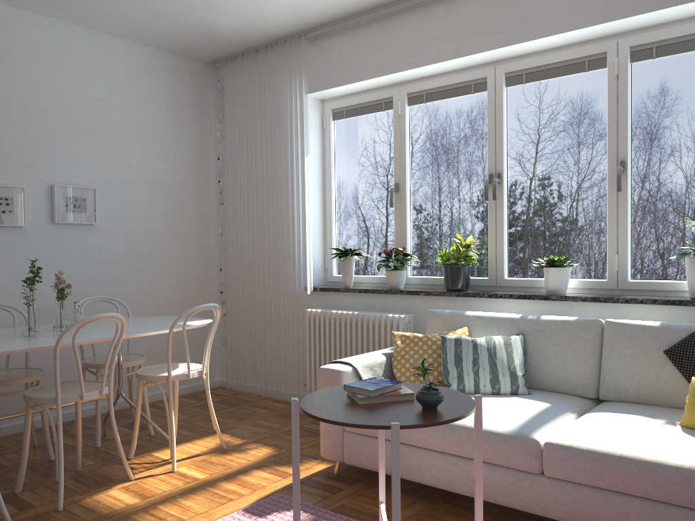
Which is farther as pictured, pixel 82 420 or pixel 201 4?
pixel 82 420

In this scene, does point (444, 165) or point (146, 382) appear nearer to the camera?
point (146, 382)

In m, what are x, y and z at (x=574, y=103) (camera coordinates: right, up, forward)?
(1.39, 1.03, 3.68)

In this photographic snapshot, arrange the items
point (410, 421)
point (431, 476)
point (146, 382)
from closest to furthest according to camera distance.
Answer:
1. point (410, 421)
2. point (431, 476)
3. point (146, 382)

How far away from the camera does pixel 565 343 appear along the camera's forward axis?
3130 millimetres

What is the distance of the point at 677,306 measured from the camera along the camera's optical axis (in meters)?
3.13

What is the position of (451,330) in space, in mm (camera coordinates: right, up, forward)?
(612, -353, 3558)

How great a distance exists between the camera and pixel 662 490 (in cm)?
216

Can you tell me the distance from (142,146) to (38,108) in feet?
2.73

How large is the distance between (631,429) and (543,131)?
204 cm

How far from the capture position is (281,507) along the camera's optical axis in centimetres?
283

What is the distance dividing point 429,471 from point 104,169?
11.0 feet

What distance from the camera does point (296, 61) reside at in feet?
15.3

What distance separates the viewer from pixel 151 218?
493cm

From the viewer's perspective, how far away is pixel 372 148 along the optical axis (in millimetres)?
4651

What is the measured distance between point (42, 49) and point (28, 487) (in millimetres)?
2947

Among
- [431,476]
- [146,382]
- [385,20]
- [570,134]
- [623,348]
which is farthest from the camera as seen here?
[385,20]

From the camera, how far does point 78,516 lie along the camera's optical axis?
2.78 metres

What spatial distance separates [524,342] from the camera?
322cm

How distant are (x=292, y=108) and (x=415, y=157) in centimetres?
107

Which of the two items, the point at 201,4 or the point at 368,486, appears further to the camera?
the point at 201,4

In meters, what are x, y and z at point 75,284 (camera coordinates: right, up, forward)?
(-2.01, -0.10, 4.44)

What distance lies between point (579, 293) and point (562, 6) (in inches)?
66.0
